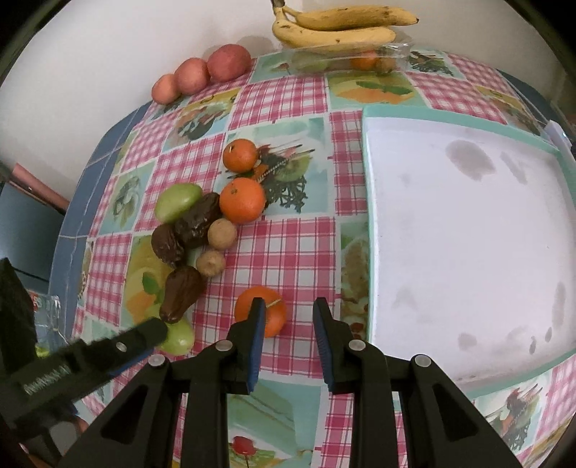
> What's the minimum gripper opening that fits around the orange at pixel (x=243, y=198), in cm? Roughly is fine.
4 cm.
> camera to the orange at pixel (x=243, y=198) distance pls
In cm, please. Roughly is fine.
17 cm.
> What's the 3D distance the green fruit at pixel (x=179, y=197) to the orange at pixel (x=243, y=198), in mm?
72 mm.
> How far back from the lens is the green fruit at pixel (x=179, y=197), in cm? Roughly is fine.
19 cm.
